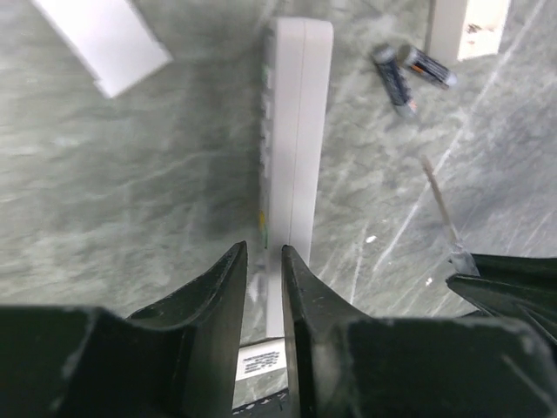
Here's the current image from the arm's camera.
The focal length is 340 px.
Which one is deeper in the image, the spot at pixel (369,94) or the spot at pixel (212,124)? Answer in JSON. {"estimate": "spot at pixel (369,94)"}
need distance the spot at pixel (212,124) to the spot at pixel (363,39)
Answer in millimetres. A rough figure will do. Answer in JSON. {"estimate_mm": 83}
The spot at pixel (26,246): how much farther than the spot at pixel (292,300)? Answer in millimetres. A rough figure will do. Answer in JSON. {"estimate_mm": 46}
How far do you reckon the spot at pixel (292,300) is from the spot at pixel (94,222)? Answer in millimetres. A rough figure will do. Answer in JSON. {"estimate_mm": 99}
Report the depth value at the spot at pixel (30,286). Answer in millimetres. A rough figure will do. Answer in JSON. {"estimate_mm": 142}
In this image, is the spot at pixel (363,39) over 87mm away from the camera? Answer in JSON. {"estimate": true}
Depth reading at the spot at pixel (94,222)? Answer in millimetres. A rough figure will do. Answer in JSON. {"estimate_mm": 142}
